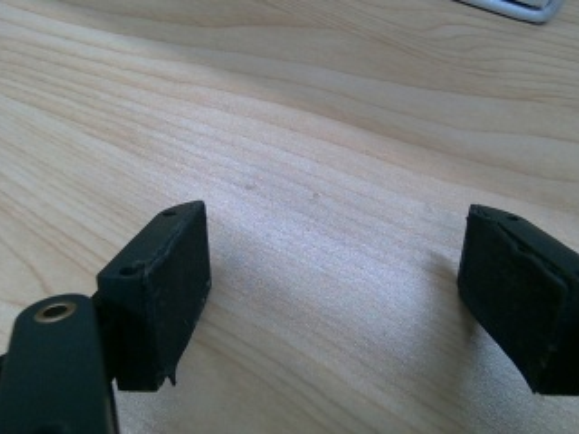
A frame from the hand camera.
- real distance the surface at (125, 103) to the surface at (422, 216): 10.6 centimeters.
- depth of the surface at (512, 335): 6.8 centimeters.
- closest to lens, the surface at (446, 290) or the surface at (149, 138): The surface at (446, 290).
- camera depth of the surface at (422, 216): 11.4 centimeters.
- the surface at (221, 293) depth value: 10.4 centimeters.
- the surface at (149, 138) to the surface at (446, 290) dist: 10.2 centimeters.
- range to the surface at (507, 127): 12.9 centimeters.
